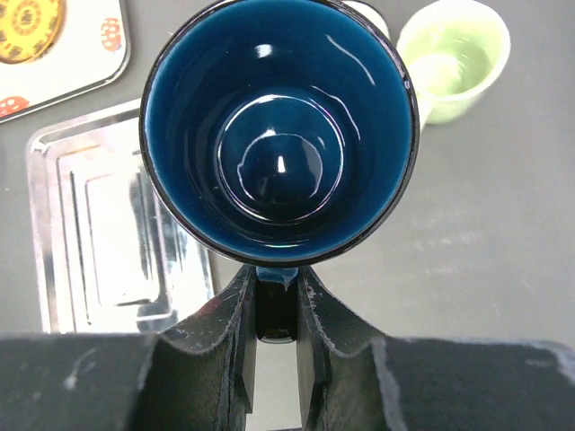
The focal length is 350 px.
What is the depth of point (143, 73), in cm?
46.7
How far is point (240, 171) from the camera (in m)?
0.157
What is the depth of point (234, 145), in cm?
15.3
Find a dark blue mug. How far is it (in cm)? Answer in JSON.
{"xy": [280, 126], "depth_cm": 15.3}
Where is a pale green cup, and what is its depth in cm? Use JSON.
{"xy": [454, 45], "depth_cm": 31.7}
